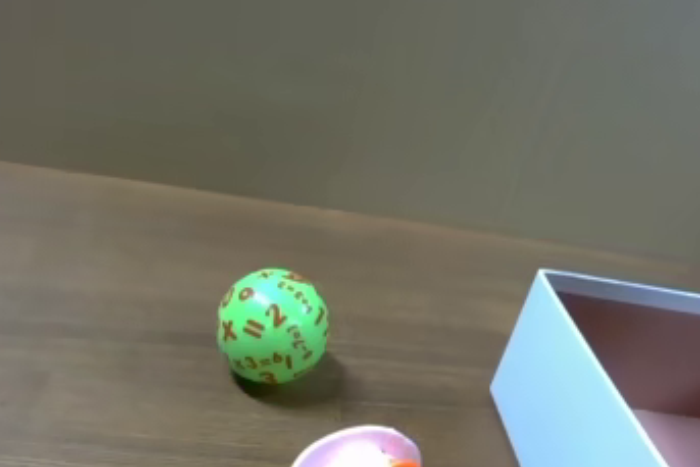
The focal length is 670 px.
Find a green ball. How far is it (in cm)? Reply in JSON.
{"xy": [274, 319], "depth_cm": 35.2}
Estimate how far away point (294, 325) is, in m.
0.355
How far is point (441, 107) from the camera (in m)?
0.582
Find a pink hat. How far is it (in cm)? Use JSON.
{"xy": [378, 435], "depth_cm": 29.7}
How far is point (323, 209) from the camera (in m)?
0.622
